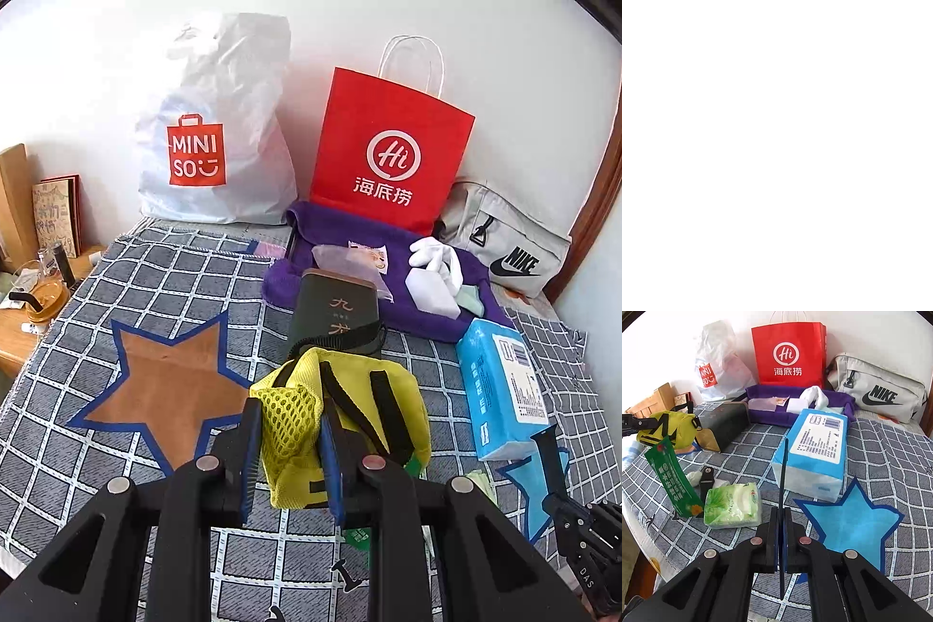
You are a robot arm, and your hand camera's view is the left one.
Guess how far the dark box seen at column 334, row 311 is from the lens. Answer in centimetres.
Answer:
26 centimetres
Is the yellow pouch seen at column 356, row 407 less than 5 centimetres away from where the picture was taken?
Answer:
nope
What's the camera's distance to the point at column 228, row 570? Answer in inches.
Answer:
6 inches
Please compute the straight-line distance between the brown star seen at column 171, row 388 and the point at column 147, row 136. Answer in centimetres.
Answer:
36 centimetres
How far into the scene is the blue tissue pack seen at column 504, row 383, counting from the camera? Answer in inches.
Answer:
10 inches
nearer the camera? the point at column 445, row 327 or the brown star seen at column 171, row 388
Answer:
the brown star seen at column 171, row 388
